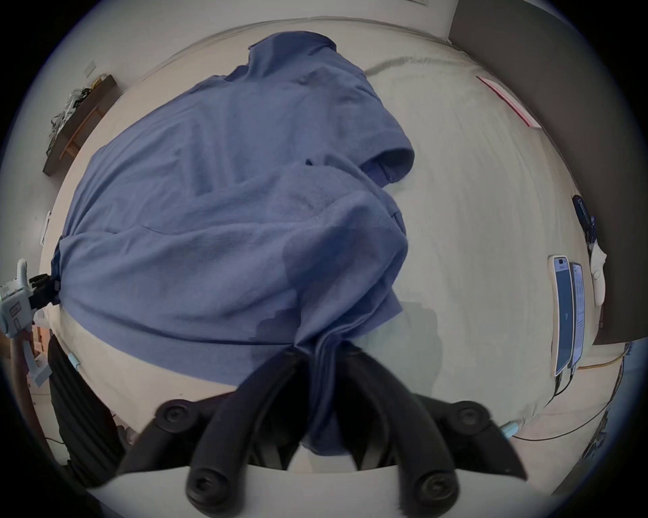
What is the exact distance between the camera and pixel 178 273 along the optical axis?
0.419 ft

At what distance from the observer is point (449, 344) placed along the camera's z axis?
11.6 cm

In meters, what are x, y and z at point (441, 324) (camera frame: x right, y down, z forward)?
(0.088, 0.049, 0.120)

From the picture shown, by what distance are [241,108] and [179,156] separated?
3.48 inches

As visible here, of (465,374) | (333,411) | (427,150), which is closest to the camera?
(333,411)

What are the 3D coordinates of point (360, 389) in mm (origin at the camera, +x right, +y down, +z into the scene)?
(14, 50, 62)

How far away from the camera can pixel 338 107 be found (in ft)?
0.514

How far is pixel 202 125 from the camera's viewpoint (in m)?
0.156

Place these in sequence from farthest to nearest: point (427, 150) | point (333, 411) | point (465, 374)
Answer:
point (427, 150)
point (465, 374)
point (333, 411)

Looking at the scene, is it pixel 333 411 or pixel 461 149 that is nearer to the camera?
pixel 333 411

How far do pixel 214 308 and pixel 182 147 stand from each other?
0.598 feet

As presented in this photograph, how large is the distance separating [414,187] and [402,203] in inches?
0.81

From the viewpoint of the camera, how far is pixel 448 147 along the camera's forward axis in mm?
150

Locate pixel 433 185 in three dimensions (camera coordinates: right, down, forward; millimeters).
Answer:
(94, -63, 139)

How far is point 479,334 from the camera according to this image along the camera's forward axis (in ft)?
0.379

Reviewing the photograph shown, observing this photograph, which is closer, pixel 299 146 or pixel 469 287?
pixel 469 287

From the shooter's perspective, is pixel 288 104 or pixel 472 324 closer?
pixel 472 324

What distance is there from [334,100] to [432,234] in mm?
168

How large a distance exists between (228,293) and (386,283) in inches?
4.10

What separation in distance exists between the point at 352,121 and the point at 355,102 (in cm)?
3.5

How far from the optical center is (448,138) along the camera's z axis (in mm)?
154

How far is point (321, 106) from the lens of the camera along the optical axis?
6.23 inches

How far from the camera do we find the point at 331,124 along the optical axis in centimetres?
15.3
